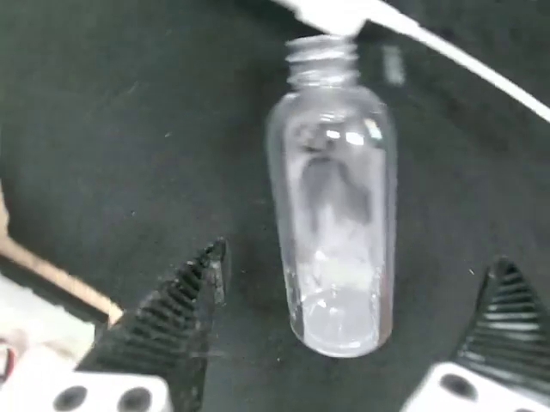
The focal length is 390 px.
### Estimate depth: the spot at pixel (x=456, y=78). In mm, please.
149 mm.

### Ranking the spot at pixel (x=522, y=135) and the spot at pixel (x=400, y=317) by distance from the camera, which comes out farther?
The spot at pixel (x=400, y=317).

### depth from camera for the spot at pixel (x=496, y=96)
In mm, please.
153 mm.

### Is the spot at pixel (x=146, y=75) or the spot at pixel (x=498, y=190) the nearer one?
The spot at pixel (x=146, y=75).

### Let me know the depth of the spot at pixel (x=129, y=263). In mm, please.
172 mm.

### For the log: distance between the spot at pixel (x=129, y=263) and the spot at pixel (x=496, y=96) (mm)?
166 mm.

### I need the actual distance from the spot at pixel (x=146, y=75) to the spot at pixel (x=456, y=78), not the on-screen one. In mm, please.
116 mm.

